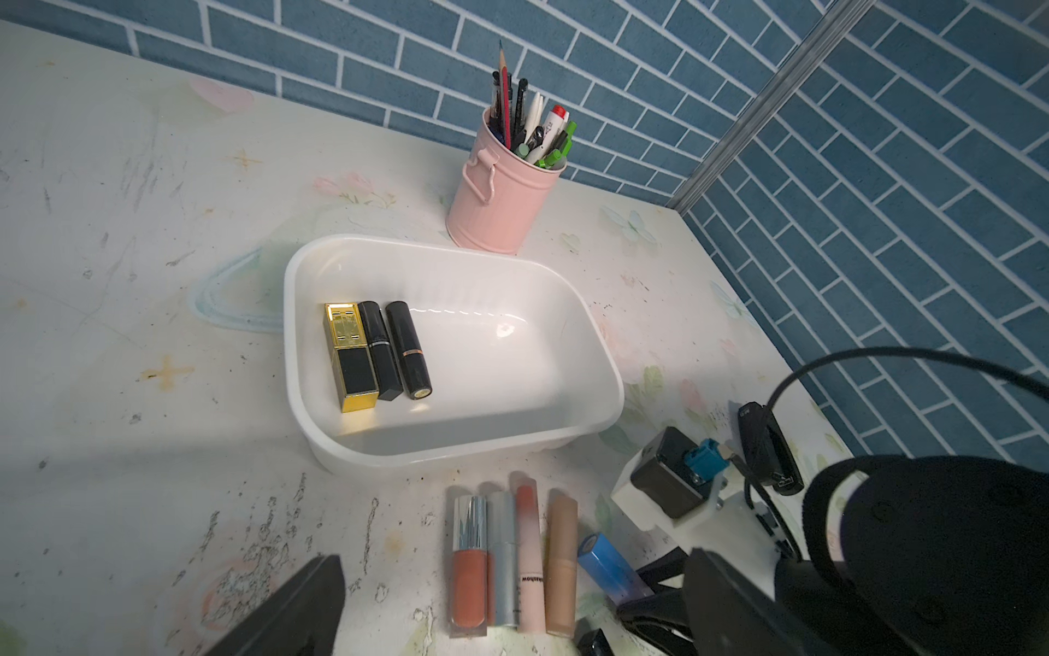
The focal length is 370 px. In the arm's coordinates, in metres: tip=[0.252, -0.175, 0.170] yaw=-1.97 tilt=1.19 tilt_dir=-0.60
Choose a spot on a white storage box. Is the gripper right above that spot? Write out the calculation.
White storage box: at (499, 364)
Going straight down, the gripper lands at: (382, 616)
Error right in the picture ≈ 0.067 m
Error up in the picture ≈ 0.187 m
Picture right, in the arm's axes = (cos(yaw), sin(yaw)) = (cos(-1.97), sin(-1.97)) = (-0.389, -0.921)
Picture up, in the arm's axes = (-sin(yaw), cos(yaw)) = (0.921, -0.389)
Move = error right * picture right + error up * picture up = 0.067 * (-0.389, -0.921) + 0.187 * (0.921, -0.389) = (0.146, -0.134) m
Goal = tip + move = (0.252, -0.175) + (0.146, -0.134) = (0.398, -0.309) m
Distance to move = sqrt(0.146^2 + (-0.134)^2) = 0.198 m
Lined up (within 0.02 m)? 0.198 >= 0.02, so no
